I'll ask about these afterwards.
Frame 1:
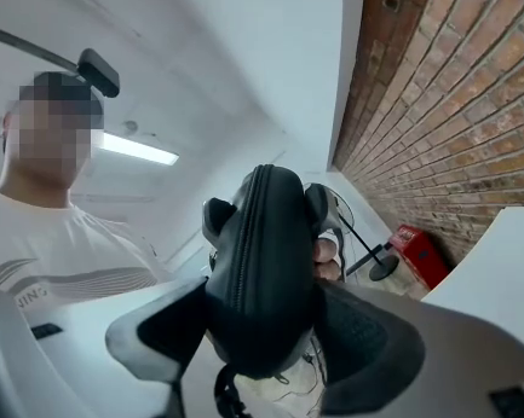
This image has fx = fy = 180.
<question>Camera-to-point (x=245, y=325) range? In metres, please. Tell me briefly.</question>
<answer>The depth of point (x=245, y=325) is 0.074 m.</answer>
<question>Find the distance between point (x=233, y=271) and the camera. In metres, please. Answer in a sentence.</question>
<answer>Seen from the camera, point (x=233, y=271) lies at a depth of 0.083 m.</answer>
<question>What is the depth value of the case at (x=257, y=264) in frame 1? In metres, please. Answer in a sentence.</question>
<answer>The case at (x=257, y=264) in frame 1 appears at a camera distance of 0.084 m.</answer>
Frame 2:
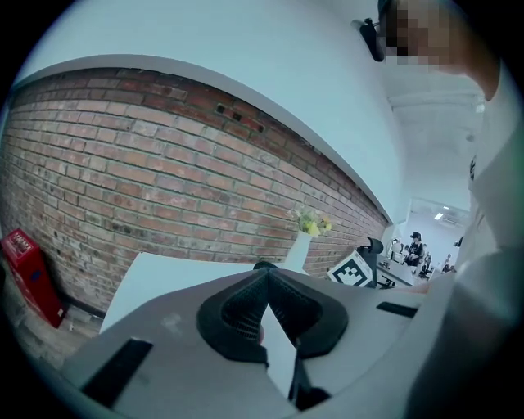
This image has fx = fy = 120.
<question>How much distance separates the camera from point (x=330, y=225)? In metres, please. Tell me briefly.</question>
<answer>Point (x=330, y=225) has a depth from the camera of 0.556 m.</answer>
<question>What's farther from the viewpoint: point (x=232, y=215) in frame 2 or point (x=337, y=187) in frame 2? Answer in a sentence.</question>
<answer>Between point (x=232, y=215) in frame 2 and point (x=337, y=187) in frame 2, the object deeper in the scene is point (x=337, y=187) in frame 2.</answer>
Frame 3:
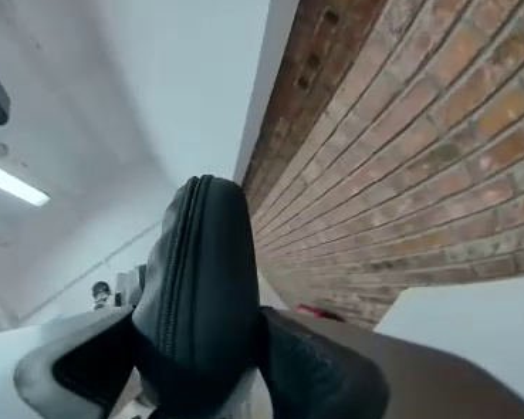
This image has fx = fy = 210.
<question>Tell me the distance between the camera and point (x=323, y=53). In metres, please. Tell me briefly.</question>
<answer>Point (x=323, y=53) sits 0.446 m from the camera.</answer>
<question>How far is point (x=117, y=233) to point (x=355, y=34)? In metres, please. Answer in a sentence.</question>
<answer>Measured in 3D, the distance from point (x=117, y=233) to point (x=355, y=34) is 3.148 m.</answer>
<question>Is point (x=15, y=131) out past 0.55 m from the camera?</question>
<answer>Yes</answer>
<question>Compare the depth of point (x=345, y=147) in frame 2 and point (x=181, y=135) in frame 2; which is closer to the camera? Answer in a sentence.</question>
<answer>Depth-wise, of point (x=345, y=147) in frame 2 and point (x=181, y=135) in frame 2, the nearer is point (x=181, y=135) in frame 2.</answer>
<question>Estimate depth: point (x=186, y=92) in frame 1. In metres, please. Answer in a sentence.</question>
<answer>The distance from the camera to point (x=186, y=92) in frame 1 is 1.943 m.</answer>
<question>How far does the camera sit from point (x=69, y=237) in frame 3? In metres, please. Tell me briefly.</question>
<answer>Point (x=69, y=237) in frame 3 sits 2.330 m from the camera.</answer>
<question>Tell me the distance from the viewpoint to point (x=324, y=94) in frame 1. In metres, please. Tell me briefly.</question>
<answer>Point (x=324, y=94) in frame 1 sits 0.742 m from the camera.</answer>
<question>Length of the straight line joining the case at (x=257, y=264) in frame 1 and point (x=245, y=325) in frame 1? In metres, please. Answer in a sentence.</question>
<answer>The distance separating the case at (x=257, y=264) in frame 1 and point (x=245, y=325) in frame 1 is roughly 0.027 m.</answer>
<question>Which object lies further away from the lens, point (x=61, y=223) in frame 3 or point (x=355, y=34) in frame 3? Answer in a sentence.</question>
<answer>Of point (x=61, y=223) in frame 3 and point (x=355, y=34) in frame 3, the camera is farther from point (x=61, y=223) in frame 3.</answer>
